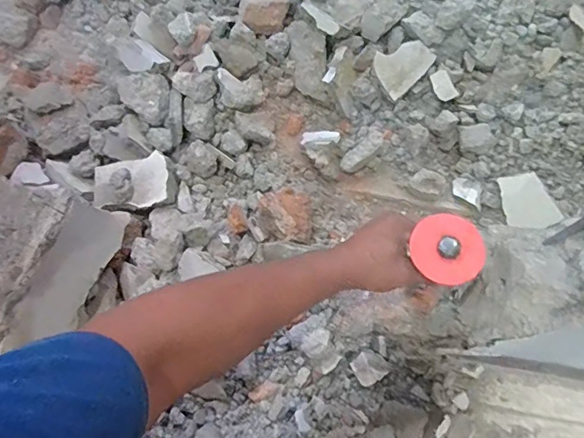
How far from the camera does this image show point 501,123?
0.814 metres

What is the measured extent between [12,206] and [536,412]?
761mm

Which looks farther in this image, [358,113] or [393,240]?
[358,113]

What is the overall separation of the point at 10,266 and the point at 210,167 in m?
0.361

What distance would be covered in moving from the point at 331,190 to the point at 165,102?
0.328m

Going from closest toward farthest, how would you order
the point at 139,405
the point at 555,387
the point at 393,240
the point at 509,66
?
the point at 139,405 < the point at 393,240 < the point at 555,387 < the point at 509,66

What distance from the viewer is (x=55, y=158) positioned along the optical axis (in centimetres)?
83.0

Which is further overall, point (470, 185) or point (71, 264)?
point (470, 185)

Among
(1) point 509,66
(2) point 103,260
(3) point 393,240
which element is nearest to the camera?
(3) point 393,240

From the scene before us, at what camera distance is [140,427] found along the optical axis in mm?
297

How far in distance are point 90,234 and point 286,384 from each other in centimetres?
33.9

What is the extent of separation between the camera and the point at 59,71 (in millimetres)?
924

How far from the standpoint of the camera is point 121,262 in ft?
2.407

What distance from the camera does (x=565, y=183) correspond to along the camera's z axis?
2.599ft

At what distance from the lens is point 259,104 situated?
860mm

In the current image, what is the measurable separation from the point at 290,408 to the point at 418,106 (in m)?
0.557

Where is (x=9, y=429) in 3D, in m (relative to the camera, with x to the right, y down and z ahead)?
(-0.131, 0.098, 0.218)

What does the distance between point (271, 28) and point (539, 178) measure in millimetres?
549

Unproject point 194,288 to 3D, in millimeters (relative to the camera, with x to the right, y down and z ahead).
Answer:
(-78, 56, 375)

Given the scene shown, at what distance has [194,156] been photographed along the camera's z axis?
771mm

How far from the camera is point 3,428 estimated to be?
21.6 centimetres

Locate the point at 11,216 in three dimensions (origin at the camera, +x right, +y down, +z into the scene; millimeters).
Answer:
(-304, -2, 507)

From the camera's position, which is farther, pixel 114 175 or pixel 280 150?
pixel 280 150
